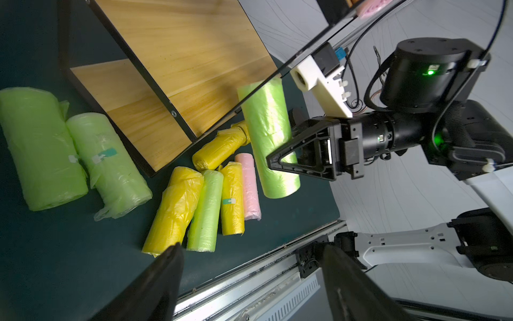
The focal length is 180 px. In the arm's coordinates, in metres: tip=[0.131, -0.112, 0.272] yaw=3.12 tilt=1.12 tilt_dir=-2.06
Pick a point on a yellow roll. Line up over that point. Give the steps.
Yellow roll: pixel (180, 195)
Spot straight below the gripper: (133, 252)
Gap right in the image ≈ 0.037 m
Gap up in the image ≈ 0.079 m
Image right, in the arm's axes = (cos(yaw), sin(yaw)) = (cos(3.12), sin(3.12)) = (-1.000, 0.022)
Image up, in the arm's axes = (-sin(yaw), cos(yaw)) = (-0.022, -1.000)
Move = gap right · image right + gap up · image up = 0.037 · (-1.000, 0.022) + 0.079 · (-0.022, -1.000) = (-0.039, -0.078) m
Target = tip + move = (0.131, -0.112) + (-0.039, -0.078) = (0.092, -0.190) m
Length of the move = √((-0.039)² + (-0.078)²) = 0.087 m
Lined up to begin with (within 0.02 m)? 0.087 ≥ 0.02, so no
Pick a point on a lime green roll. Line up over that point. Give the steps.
Lime green roll: pixel (264, 109)
Spot straight below the gripper: (133, 252)
Gap right in the image ≈ 0.039 m
Gap up in the image ≈ 0.130 m
Image right, in the arm's axes = (cos(yaw), sin(yaw)) = (cos(3.12), sin(3.12)) = (-1.000, 0.022)
Image up, in the arm's axes = (-sin(yaw), cos(yaw)) = (-0.022, -1.000)
Move = gap right · image right + gap up · image up = 0.039 · (-1.000, 0.022) + 0.130 · (-0.022, -1.000) = (-0.042, -0.129) m
Target = tip + move = (0.131, -0.112) + (-0.042, -0.129) = (0.089, -0.241) m
Length of the move = √((-0.042)² + (-0.129)²) = 0.136 m
Lined up to begin with (within 0.02 m)? 0.136 ≥ 0.02, so no
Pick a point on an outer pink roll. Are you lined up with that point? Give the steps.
Outer pink roll: pixel (244, 158)
Spot straight below the gripper: (133, 252)
Gap right in the image ≈ 0.183 m
Gap up in the image ≈ 0.192 m
Image right, in the arm's axes = (cos(yaw), sin(yaw)) = (cos(3.12), sin(3.12)) = (-1.000, 0.022)
Image up, in the arm's axes = (-sin(yaw), cos(yaw)) = (-0.022, -1.000)
Move = gap right · image right + gap up · image up = 0.183 · (-1.000, 0.022) + 0.192 · (-0.022, -1.000) = (-0.187, -0.188) m
Target = tip + move = (0.131, -0.112) + (-0.187, -0.188) = (-0.056, -0.300) m
Length of the move = √((-0.187)² + (-0.188)²) = 0.265 m
Lined up (within 0.02 m)? 0.265 ≥ 0.02, so no
